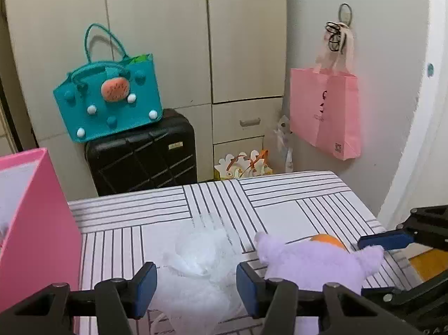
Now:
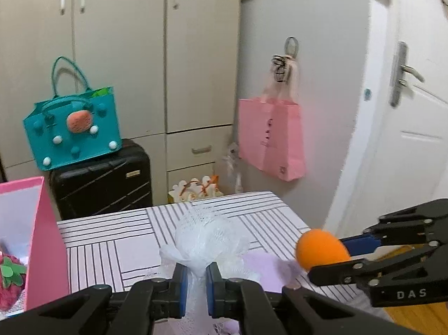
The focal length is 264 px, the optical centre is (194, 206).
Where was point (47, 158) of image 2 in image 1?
[81, 130]
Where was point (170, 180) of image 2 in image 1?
[216, 154]
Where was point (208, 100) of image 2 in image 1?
[256, 70]
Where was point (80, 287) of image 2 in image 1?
[93, 285]
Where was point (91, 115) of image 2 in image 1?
[128, 83]
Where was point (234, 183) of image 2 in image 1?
[284, 159]
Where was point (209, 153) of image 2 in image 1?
[258, 126]
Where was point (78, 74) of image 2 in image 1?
[113, 41]
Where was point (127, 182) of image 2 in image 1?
[169, 154]
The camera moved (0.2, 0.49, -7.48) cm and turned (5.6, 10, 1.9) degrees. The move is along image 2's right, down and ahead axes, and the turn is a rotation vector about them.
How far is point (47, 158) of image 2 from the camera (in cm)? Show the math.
Match in image 1: (81, 130)
Lens distortion: too large to triangulate
Depth ≈ 74.8 cm
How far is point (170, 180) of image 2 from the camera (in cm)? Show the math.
Match in image 1: (216, 154)
Lens distortion: small
With the camera's turn undone = (216, 154) rotated by (-5.6, -10, -1.9) degrees = (169, 180)
Disparity in x = 169 − 170 = -1 px, too small to triangulate
Depth ≈ 126.2 cm
